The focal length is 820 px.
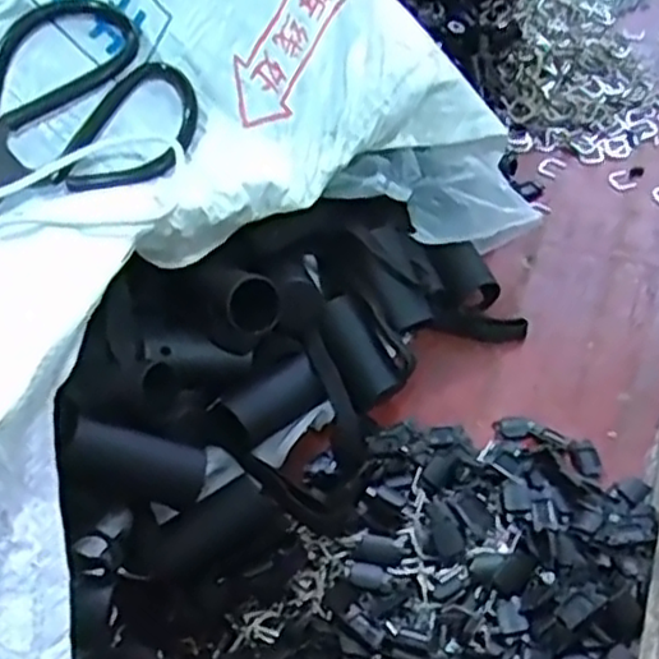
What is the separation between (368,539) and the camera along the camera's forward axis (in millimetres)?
388

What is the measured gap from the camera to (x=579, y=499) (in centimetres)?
40.9

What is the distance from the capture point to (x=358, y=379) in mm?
459

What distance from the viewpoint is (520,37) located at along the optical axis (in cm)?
67.4

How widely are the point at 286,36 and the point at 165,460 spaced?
248 millimetres

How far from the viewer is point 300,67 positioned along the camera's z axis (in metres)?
0.477

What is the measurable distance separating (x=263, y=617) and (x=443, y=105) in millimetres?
303

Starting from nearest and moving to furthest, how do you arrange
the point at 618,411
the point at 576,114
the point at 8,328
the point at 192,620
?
the point at 8,328 < the point at 192,620 < the point at 618,411 < the point at 576,114

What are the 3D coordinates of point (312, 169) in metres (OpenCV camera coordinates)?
(-0.008, -0.088, 0.473)

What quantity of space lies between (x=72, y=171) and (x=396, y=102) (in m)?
0.177

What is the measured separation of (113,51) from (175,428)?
0.214 m

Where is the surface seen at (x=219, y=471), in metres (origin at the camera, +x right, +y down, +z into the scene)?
(-0.058, 0.076, 0.432)

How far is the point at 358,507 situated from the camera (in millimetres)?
404

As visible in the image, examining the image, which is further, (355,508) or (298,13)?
(298,13)

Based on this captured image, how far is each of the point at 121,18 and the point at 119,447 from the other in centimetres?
24.4

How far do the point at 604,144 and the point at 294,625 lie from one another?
1.516 feet

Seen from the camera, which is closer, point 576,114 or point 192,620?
point 192,620

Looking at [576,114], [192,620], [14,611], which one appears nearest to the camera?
[14,611]

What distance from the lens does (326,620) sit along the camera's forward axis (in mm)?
361

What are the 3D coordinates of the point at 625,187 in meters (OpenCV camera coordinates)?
(0.221, -0.105, 0.609)

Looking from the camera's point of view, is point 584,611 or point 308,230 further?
point 308,230

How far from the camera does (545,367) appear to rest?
1.625 ft

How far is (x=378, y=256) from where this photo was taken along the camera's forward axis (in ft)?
1.557
